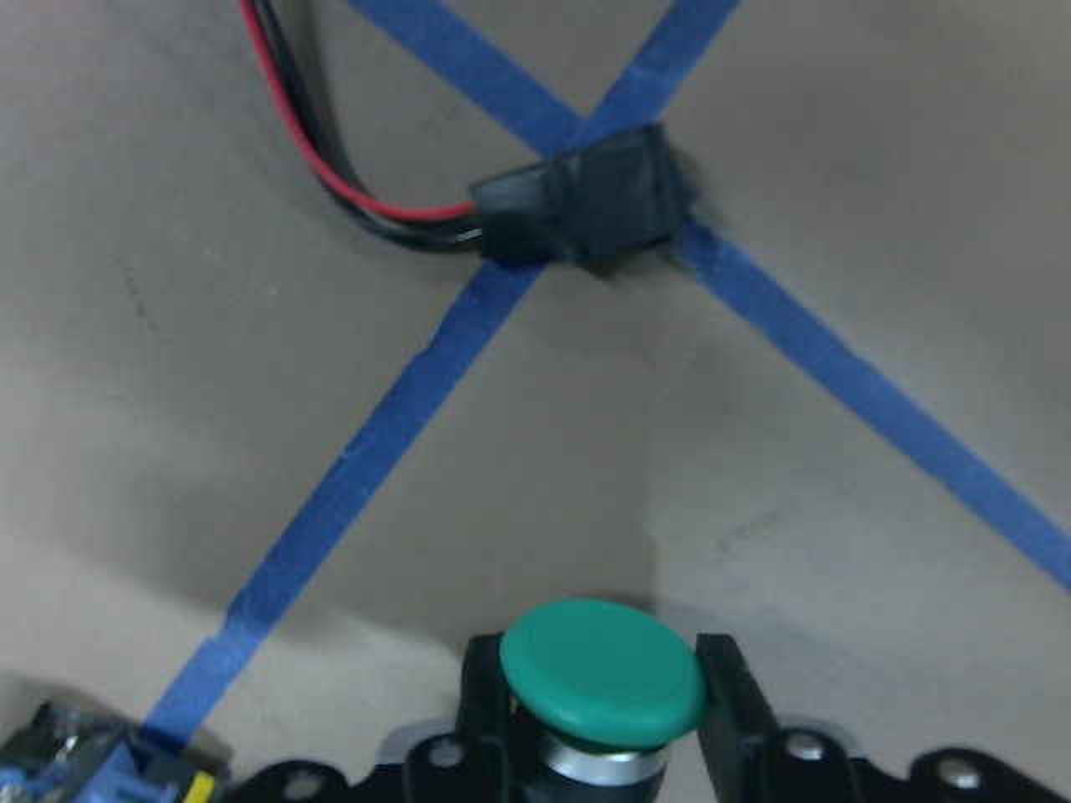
[request] Teleop here, how wide is the green-capped button at [596, 668] so I can set the jaws? Tell me briefly.
[reply] The green-capped button at [596, 668]: about 1.5 inches.
[request] I want to know how far the green-capped button at [596, 668] is from the camera. Tell me briefly.
[reply] Approximately 5.4 inches.
